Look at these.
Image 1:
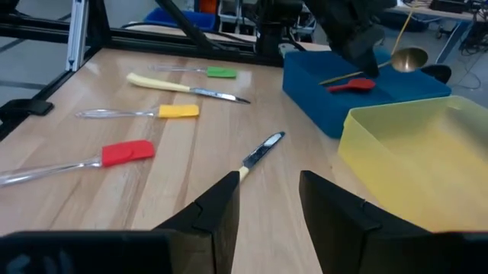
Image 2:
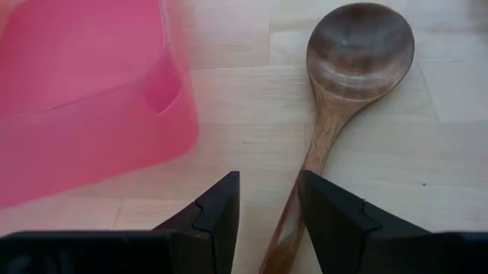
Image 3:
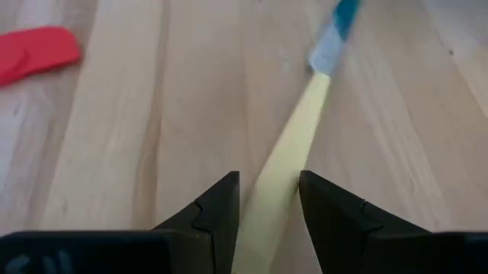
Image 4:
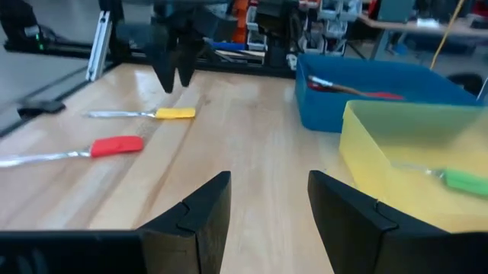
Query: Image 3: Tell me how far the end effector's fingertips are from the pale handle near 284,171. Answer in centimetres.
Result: 1.3cm.
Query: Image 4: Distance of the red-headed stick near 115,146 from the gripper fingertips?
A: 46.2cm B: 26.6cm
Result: B
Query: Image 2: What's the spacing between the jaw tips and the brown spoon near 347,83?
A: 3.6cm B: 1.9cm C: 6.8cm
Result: C
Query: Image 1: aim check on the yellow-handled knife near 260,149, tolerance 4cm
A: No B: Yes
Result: A
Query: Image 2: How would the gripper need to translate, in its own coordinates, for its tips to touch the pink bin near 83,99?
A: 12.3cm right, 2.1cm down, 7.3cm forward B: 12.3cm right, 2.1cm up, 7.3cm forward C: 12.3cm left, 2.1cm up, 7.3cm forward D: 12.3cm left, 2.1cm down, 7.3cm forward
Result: C
